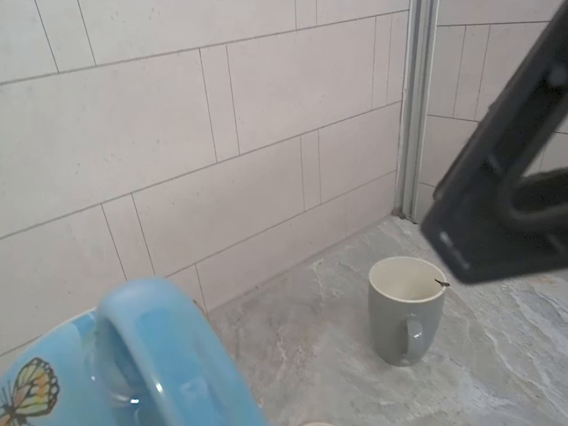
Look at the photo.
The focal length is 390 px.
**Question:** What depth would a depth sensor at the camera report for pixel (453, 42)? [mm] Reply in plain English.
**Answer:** The camera is separated from pixel (453, 42) by 681 mm.

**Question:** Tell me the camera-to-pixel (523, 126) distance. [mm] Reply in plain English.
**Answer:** From where the picture was taken, pixel (523, 126) is about 71 mm away.

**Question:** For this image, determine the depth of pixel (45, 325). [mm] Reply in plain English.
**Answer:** In this image, the depth of pixel (45, 325) is roughly 440 mm.

